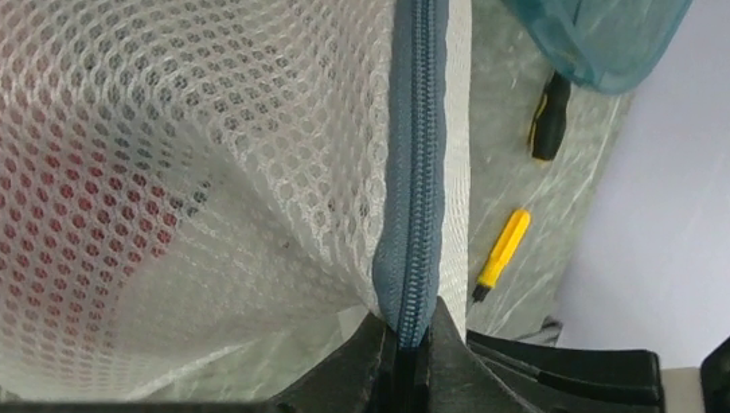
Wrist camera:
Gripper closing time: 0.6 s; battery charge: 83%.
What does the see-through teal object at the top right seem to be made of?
Plastic
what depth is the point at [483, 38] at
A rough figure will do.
I'd say 0.43 meters.
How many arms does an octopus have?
Eight
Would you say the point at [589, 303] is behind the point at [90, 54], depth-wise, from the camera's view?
Yes
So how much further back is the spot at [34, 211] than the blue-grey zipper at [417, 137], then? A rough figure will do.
By about 0.03 meters.
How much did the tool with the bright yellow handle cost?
The photo can't tell us what it cost.
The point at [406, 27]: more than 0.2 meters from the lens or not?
No
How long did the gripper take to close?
The gripper took 0.6 s to close.
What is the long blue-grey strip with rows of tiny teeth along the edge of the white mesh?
A zipper
